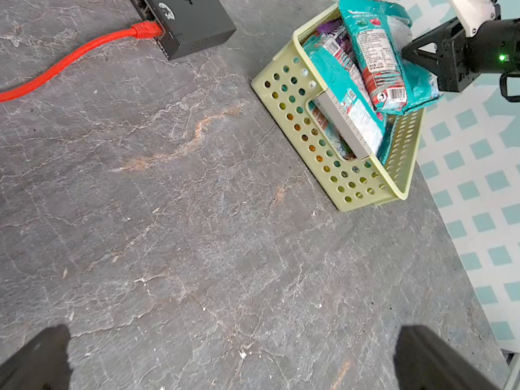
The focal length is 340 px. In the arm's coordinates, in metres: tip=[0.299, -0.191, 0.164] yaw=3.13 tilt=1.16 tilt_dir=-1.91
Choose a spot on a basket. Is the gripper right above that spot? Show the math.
Basket: at (357, 183)
Where the gripper would land: (71, 373)
Offset right in the picture ≈ 0.260 m
Offset up in the picture ≈ 0.182 m
Picture right, in the arm's axes = (cos(yaw), sin(yaw)) = (cos(3.13), sin(3.13)) = (-1.000, 0.012)
Picture up, in the arm's axes = (-sin(yaw), cos(yaw)) = (-0.012, -1.000)
Move = offset right * picture right + offset up * picture up = 0.260 * (-1.000, 0.012) + 0.182 * (-0.012, -1.000) = (-0.262, -0.179) m
Goal = tip + move = (0.299, -0.191) + (-0.262, -0.179) = (0.037, -0.370) m
Length of the move = sqrt((-0.262)^2 + (-0.179)^2) = 0.317 m
Lined up (within 0.02 m)? 0.317 >= 0.02, so no
